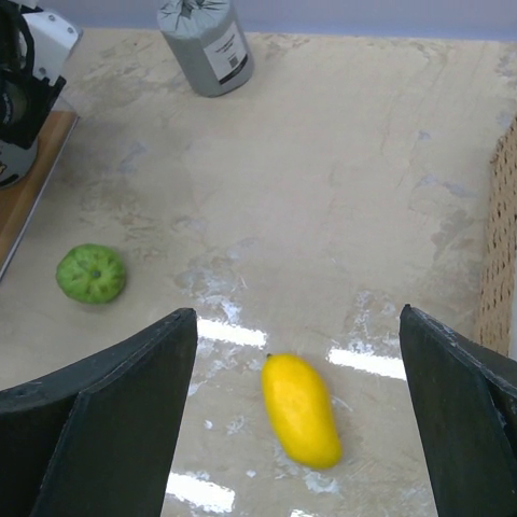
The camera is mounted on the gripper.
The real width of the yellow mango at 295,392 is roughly 63 millimeters.
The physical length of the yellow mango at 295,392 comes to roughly 112 millimeters.
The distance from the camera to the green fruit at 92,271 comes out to 496 millimeters.
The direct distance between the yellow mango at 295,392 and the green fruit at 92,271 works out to 279 millimeters.
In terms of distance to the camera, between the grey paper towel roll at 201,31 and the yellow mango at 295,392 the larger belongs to the grey paper towel roll.
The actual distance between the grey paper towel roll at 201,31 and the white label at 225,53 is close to 47 millimeters.
